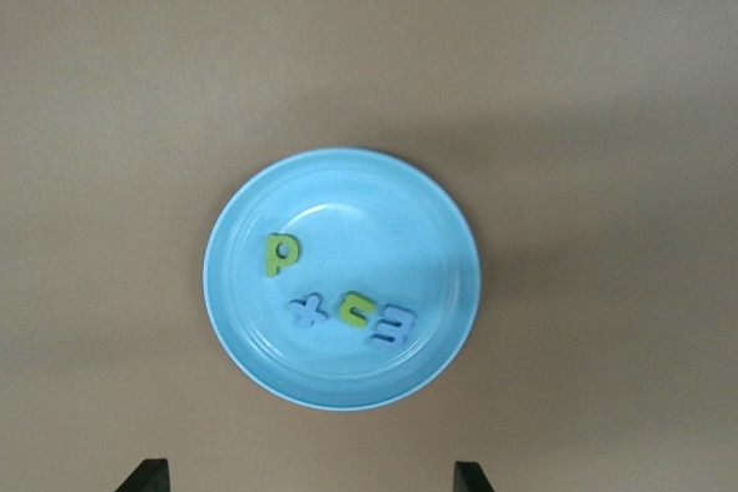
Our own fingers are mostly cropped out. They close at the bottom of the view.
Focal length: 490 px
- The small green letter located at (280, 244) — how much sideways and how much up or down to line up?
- Jog 3.5 centimeters to the left and 9.0 centimeters up.
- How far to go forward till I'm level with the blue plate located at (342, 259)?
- About 20.7 centimeters, forward only.
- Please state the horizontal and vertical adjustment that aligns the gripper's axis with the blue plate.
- About 1.0 centimeters to the right and 7.9 centimeters up.
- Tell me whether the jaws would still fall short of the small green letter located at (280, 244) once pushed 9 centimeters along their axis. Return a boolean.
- True
